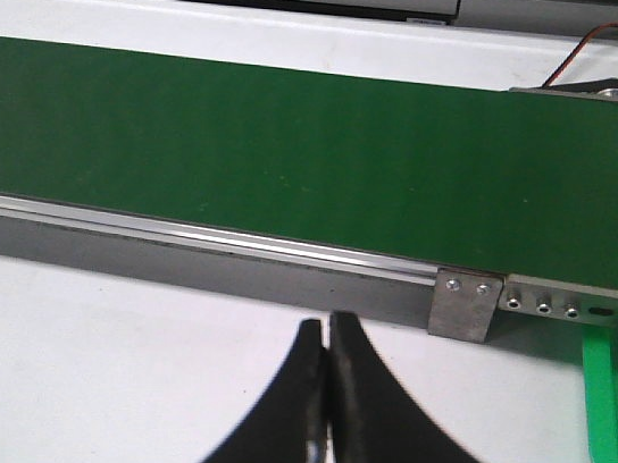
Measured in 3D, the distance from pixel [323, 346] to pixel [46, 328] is thirty-two centimetres.
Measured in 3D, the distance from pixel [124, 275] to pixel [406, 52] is thirty centimetres.
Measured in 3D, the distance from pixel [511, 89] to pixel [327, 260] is seventeen centimetres.
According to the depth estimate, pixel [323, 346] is ten centimetres from the camera.
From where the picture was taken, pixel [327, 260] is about thirty-one centimetres away.
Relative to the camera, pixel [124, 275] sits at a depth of thirty-nine centimetres.
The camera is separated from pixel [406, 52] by forty-eight centimetres.
